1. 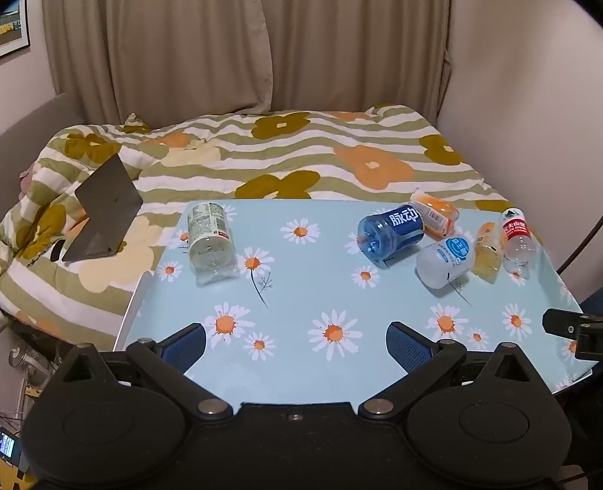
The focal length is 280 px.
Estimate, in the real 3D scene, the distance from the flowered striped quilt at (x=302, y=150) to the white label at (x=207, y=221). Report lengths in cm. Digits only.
67.0
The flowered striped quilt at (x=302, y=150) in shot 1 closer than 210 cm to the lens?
yes
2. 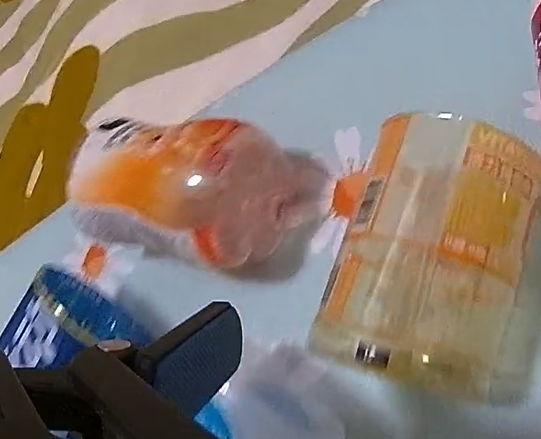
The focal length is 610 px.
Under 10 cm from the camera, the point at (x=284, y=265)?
no
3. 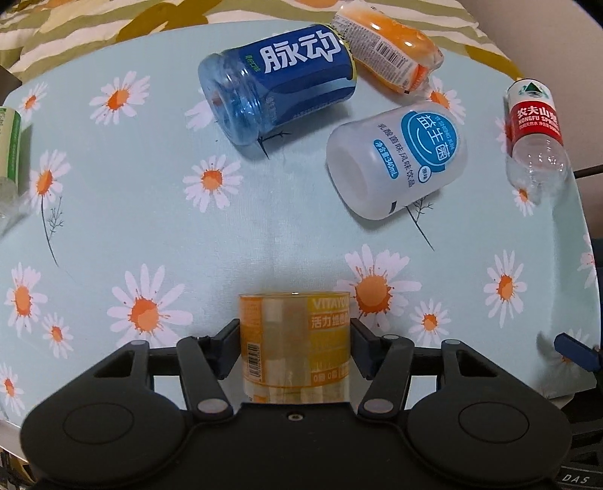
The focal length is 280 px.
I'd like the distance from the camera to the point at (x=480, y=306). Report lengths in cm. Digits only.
19.3
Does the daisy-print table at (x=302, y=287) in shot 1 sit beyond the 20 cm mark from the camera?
yes
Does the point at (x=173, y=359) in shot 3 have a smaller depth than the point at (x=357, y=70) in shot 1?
yes
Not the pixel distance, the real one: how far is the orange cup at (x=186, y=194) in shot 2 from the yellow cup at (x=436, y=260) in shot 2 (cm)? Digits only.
9.9
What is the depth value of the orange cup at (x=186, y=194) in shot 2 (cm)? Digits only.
22.4
